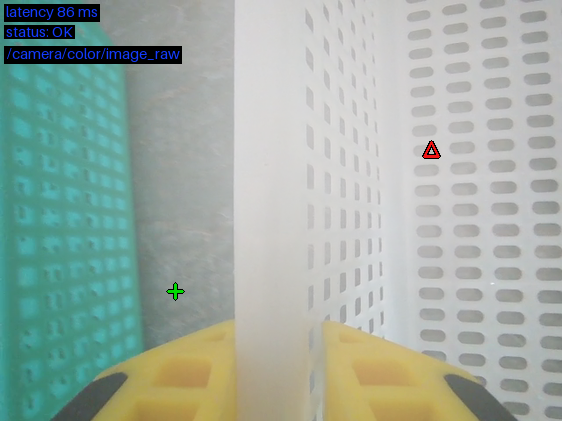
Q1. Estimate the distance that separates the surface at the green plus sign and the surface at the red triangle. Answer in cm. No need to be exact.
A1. The estimated distance from the surface at the red triangle to the surface at the green plus sign is 16 cm.

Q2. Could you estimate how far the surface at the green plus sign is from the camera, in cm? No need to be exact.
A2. In this image, the depth of the surface at the green plus sign is roughly 20 cm.

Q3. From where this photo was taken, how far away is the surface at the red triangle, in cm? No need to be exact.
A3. The estimated depth of the surface at the red triangle from the camera is 17 cm.

